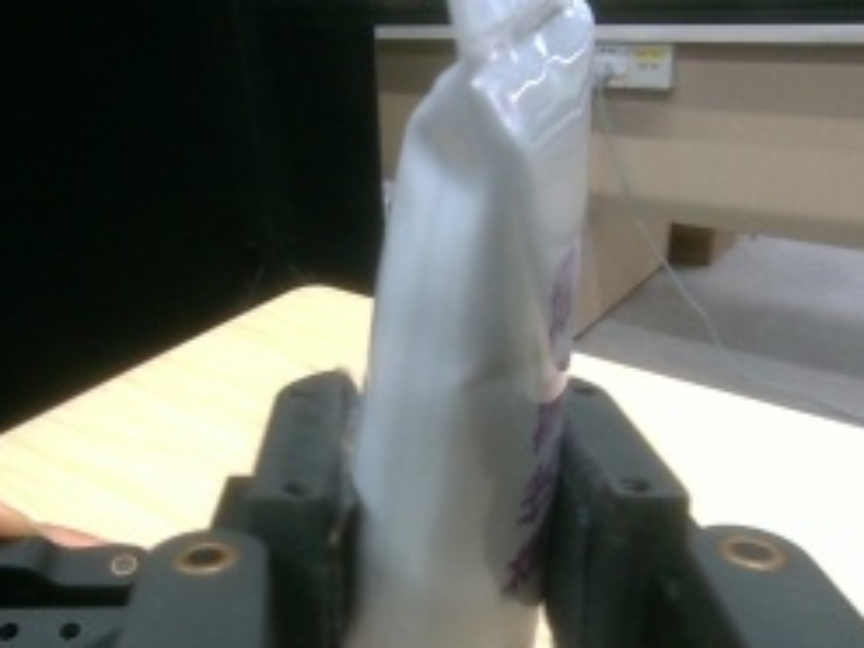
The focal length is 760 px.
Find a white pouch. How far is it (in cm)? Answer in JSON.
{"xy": [477, 274], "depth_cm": 6.8}
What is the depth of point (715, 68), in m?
1.393
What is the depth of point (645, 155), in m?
1.549
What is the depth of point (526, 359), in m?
0.072
